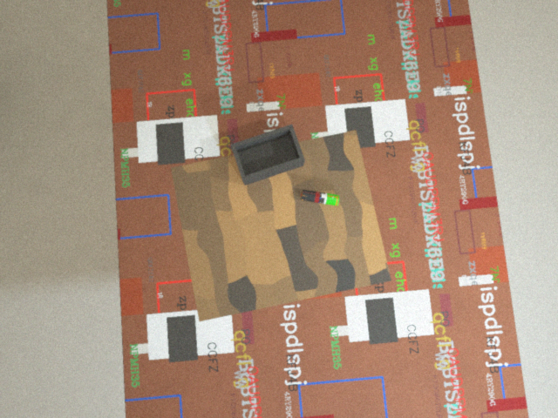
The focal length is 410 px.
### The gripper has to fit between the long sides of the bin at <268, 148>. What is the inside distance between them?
2.2 inches

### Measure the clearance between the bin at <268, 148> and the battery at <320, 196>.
1.8 inches

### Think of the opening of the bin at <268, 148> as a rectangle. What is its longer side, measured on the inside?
4.1 inches

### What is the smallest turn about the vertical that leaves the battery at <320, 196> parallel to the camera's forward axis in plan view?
81 deg

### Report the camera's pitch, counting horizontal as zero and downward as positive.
84 deg

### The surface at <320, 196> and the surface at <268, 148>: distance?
5.4 inches

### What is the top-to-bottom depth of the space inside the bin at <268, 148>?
1.7 inches

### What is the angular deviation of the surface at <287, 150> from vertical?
90 deg

